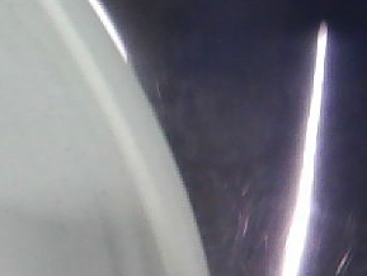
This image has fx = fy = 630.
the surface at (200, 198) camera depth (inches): 13
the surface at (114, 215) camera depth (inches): 5
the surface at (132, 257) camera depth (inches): 5
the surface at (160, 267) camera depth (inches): 5
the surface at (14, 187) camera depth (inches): 5
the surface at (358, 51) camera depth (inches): 14
